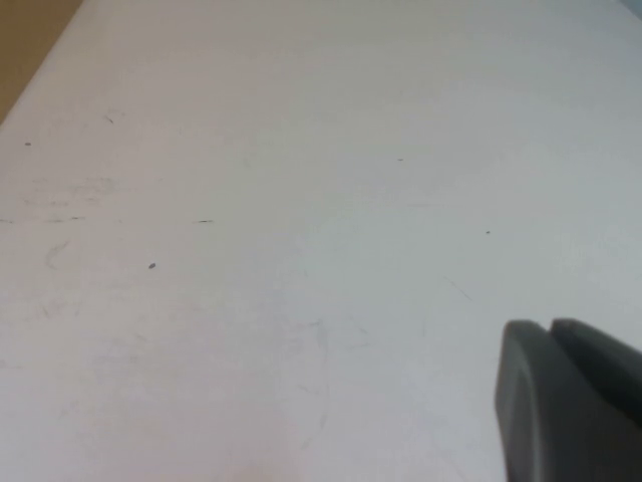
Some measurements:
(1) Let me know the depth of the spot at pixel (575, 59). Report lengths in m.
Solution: Approx. 0.526 meters
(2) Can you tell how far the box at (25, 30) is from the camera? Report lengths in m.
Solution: Approx. 0.536 meters
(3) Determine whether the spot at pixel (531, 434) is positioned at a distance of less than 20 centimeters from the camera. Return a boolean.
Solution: True
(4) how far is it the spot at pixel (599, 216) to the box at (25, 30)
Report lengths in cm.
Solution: Approx. 48.7 centimeters
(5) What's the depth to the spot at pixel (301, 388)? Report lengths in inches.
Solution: Approx. 10.7 inches
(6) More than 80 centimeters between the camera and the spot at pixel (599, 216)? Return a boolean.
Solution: False
